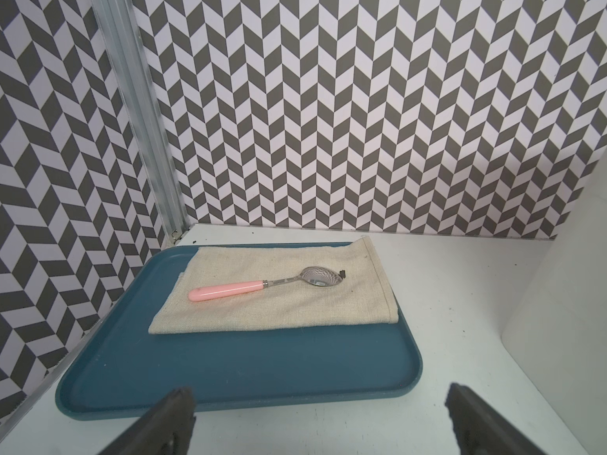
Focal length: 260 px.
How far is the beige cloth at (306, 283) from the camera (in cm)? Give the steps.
Real span ~ 26.3 cm
Edges: (172, 291), (387, 279)
Apparent span = sqrt((387 - 172)**2 + (291 - 279)**2) = 215 px
Depth = focal length * real span / apparent span = 260 * 26.3 / 215 = 31.8 cm
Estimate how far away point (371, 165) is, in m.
0.457
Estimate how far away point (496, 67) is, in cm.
37.8
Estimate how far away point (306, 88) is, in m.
0.404
